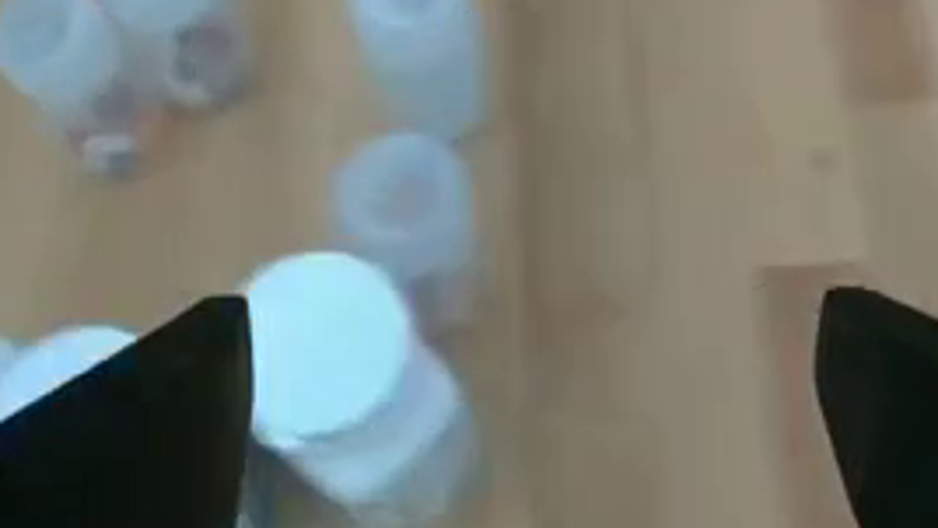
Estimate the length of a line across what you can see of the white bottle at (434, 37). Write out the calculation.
Real size ≈ 3.1 cm
Endpoints: (364, 55), (476, 27)
Apparent size = √((476 − 364)² + (55 − 27)²) = 115 px
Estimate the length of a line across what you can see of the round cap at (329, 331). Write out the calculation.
Real size ≈ 3.6 cm
Endpoints: (325, 252), (335, 430)
Apparent size = √((335 − 325)² + (430 − 252)²) = 178 px
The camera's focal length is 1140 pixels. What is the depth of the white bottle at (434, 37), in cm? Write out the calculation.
Depth = focal length × real size / apparent size = 1140 × 3.1 / 115 = 30.7 cm
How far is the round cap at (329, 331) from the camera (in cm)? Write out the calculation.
Depth = focal length × real size / apparent size = 1140 × 3.6 / 178 = 23.1 cm
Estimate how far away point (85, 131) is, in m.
0.341
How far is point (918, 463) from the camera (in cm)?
8.7
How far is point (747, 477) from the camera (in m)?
0.428
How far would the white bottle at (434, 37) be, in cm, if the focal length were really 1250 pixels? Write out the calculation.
Depth = focal length × real size / apparent size = 1250 × 3.1 / 115 = 33.7 cm
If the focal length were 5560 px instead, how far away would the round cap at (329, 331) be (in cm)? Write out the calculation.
Depth = focal length × real size / apparent size = 5560 × 3.6 / 178 = 112.4 cm
